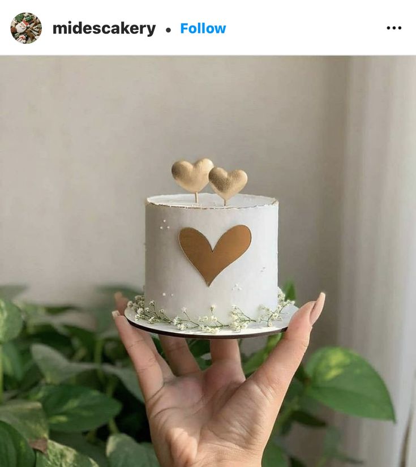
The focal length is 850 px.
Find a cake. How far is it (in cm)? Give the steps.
Location: (210, 261)
Edge pixels: (155, 322), (267, 197)
Span in the image = √((267 - 155)² + (322 - 197)²) = 168 px
Actual span ≈ 11.7 cm
Depth = focal length × actual span / span in the image = 850 × 11.7 / 168 = 59.2 cm
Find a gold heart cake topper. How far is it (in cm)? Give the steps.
Location: (217, 255)
Edge pixels: (185, 255), (251, 242)
Span in the image = √((251 - 185)² + (255 - 242)²) = 67 px
Actual span ≈ 4.6 cm
Depth = focal length × actual span / span in the image = 850 × 4.6 / 67 = 58.4 cm
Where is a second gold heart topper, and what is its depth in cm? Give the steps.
Location: (227, 182)
Edge pixels: (209, 180), (246, 183)
Span in the image = √((246 - 209)² + (183 - 180)²) = 37 px
Actual span ≈ 2.6 cm
Depth = focal length × actual span / span in the image = 850 × 2.6 / 37 = 59.7 cm
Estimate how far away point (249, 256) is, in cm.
58.8
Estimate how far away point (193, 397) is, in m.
0.664
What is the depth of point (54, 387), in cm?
79.0
